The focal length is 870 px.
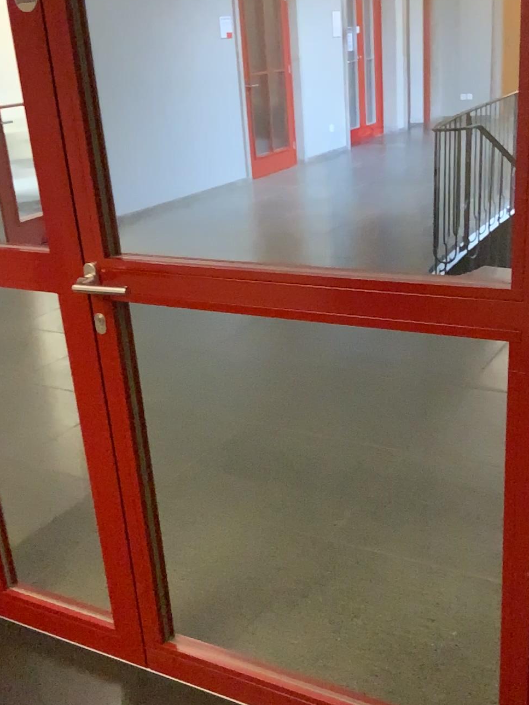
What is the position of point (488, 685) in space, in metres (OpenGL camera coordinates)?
(0.55, -0.82, -2.09)

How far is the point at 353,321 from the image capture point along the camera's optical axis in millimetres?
1577

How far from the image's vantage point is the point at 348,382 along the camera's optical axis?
3989 millimetres

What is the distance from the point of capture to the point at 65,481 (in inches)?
121

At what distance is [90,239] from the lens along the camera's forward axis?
1883 mm

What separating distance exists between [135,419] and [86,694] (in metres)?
0.73

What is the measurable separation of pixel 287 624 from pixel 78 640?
0.57m

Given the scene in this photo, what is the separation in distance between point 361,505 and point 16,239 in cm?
142

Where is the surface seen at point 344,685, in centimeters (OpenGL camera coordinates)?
(20, -82, -212)

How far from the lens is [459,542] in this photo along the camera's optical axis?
2.70 meters

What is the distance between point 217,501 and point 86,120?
5.30 ft

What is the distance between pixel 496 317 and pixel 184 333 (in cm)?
348

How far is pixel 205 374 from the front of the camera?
422 cm

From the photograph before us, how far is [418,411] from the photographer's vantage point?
365cm

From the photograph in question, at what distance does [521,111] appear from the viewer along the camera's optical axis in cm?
132

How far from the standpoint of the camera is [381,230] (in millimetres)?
4199

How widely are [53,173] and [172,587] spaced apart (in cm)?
134

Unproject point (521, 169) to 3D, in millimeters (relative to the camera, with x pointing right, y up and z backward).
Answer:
(406, 290, -1384)
